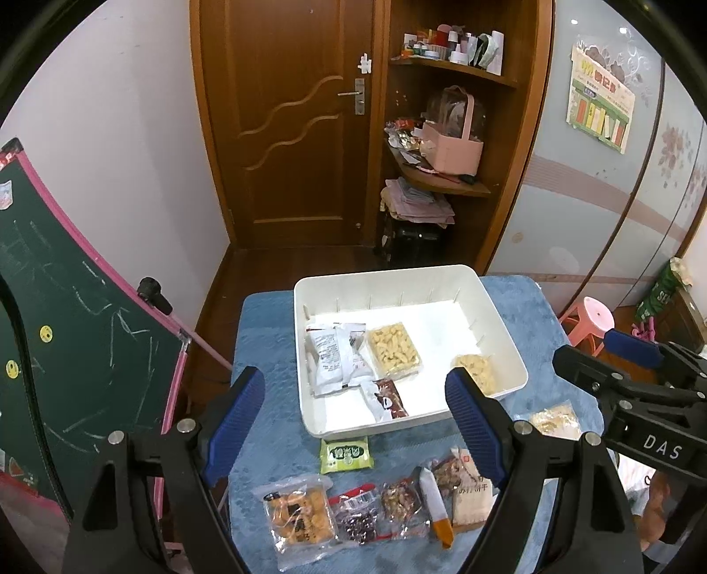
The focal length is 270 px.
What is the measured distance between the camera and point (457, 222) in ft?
3.642

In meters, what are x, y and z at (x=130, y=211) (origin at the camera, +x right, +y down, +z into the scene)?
(-0.756, -0.304, 0.666)

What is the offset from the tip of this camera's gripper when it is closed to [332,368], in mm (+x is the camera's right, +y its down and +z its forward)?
(-26, 66, 260)

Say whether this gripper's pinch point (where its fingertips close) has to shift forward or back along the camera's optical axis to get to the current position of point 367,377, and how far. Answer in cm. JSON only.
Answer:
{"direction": "forward", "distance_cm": 27.2}

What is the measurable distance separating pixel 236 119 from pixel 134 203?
28.13 inches

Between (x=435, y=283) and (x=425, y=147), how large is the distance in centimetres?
74.7

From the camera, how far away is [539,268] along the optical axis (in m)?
1.036

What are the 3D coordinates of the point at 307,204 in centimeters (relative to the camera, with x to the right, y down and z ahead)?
(-25.1, -55.5, 149.5)

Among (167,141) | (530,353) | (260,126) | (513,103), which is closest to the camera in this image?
(530,353)

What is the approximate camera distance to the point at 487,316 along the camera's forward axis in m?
0.425

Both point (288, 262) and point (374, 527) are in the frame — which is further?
point (288, 262)

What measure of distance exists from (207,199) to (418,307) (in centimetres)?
129.2

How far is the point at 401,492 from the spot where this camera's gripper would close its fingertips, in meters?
0.270

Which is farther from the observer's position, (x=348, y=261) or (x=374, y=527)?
(x=348, y=261)

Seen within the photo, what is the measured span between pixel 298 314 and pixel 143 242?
2.628ft

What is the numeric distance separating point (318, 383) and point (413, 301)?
0.801 feet

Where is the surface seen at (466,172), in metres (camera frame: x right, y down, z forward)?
(0.430, -0.472, 0.862)

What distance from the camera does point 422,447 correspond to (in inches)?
13.50

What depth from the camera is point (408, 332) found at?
477 mm

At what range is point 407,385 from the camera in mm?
410

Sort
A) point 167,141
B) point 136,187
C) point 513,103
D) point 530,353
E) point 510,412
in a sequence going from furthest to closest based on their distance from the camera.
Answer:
point 167,141
point 136,187
point 513,103
point 530,353
point 510,412

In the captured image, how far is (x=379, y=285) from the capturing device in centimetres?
47.3

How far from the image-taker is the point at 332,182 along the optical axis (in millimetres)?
1396

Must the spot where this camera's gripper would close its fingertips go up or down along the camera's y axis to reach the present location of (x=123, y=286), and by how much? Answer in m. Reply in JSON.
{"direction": "up", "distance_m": 0.065}

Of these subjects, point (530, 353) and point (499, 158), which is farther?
point (499, 158)

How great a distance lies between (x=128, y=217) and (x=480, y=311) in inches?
41.37

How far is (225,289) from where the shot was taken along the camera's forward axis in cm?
145.5
